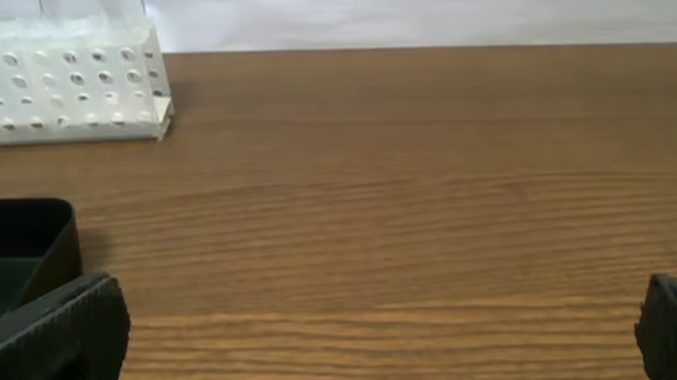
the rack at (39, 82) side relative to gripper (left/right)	left
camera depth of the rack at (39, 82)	42 cm
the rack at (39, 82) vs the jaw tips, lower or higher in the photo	higher
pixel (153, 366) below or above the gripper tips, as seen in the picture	below
